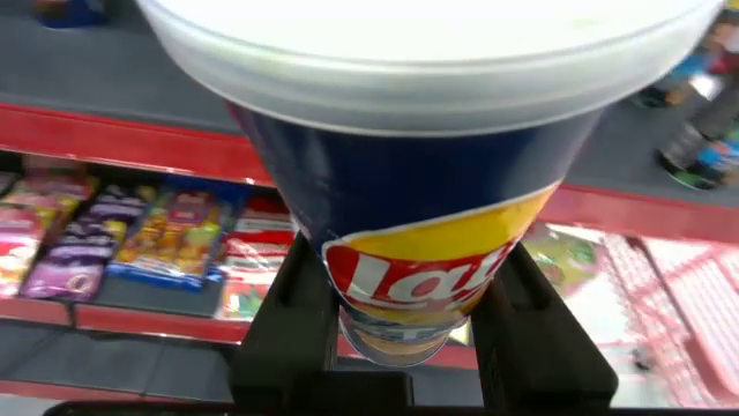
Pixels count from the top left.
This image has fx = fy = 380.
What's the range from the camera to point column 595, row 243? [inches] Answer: about 23.8 inches
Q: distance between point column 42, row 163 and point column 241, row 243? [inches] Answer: about 18.7 inches
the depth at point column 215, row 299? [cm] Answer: about 64.9 centimeters
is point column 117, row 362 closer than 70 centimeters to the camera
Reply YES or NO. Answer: NO
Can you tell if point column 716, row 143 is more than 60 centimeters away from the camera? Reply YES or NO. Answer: NO
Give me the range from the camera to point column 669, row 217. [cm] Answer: about 35.3 centimeters
